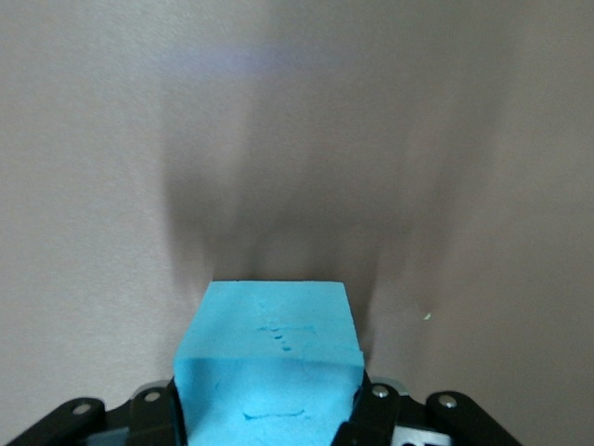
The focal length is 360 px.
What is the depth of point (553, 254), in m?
0.19
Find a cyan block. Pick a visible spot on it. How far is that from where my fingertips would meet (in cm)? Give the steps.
Where the fingertips would meet: at (275, 355), depth: about 16.4 cm
Cyan block: at (269, 364), depth: about 11.3 cm
Forward = object depth - fingertip depth = 11.3 - 16.4 = -5.1 cm
Right of the fingertips: about 0.2 cm
Down from the fingertips: about -1.6 cm
Total distance = sqrt(forward^2 + right^2 + down^2) = sqrt((-5.1)^2 + 0.2^2 + (-1.6)^2) = 5.3 cm
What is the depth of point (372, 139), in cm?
16.0
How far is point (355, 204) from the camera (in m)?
0.17
